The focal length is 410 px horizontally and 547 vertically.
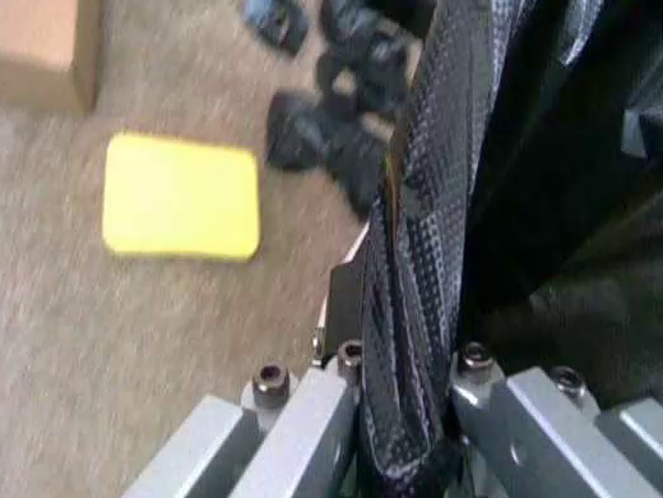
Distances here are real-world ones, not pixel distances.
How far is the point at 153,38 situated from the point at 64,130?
96mm

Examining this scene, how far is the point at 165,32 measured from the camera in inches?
14.83

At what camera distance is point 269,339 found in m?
0.345

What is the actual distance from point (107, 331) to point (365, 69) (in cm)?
30.3

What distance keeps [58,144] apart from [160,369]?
155 mm

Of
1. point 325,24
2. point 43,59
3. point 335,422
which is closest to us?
point 335,422

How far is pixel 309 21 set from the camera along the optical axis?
1.402 feet

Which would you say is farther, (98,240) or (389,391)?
(98,240)

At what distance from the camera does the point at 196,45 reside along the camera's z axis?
1.261 feet

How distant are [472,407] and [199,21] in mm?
384

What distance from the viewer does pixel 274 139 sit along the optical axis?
38.8cm

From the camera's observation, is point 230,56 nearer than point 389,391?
No

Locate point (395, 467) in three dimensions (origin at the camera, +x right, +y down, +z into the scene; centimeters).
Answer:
(1.4, 3.5, 8.6)

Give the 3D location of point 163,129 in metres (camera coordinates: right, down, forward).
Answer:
(-0.142, -0.076, 0.359)

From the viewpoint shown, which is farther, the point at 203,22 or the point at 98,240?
the point at 203,22

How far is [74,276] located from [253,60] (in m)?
0.209

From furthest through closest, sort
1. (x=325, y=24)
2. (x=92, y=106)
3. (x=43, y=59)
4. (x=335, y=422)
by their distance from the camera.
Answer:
1. (x=325, y=24)
2. (x=92, y=106)
3. (x=43, y=59)
4. (x=335, y=422)

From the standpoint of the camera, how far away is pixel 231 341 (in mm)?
332

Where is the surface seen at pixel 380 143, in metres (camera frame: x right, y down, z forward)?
(0.052, -0.082, 0.425)

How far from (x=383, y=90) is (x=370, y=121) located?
0.033 metres

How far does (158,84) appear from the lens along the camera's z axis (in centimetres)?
36.6

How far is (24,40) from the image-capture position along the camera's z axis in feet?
0.939

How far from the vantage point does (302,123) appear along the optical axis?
39.9 centimetres
